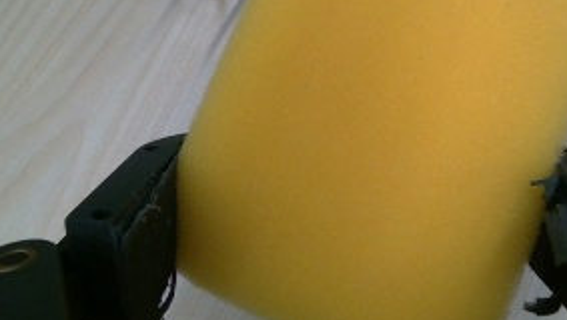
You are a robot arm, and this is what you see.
the sponge near x=389, y=131 camera range: 76 millimetres
the spot at x=147, y=289 or the spot at x=161, y=1 in front: The spot at x=147, y=289
the spot at x=189, y=227 camera depth: 89 millimetres
the spot at x=163, y=165 distance from lens: 86 millimetres
